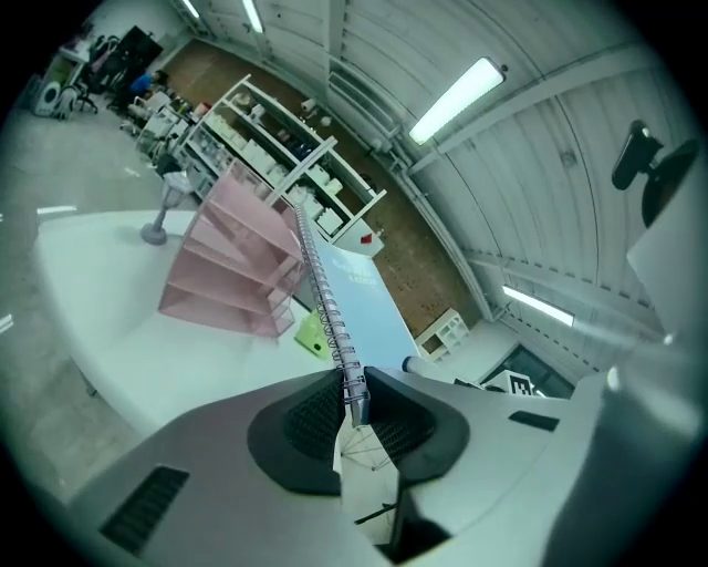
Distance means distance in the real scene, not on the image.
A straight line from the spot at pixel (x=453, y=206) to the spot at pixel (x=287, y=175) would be 2.60 m long.
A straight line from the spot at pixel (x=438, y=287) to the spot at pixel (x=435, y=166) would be 2.23 m long.
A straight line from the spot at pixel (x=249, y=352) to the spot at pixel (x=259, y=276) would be 0.19 m long.
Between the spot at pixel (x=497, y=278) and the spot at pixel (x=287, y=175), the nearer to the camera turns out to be the spot at pixel (x=287, y=175).
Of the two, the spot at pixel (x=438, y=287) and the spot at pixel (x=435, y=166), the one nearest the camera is the spot at pixel (x=435, y=166).
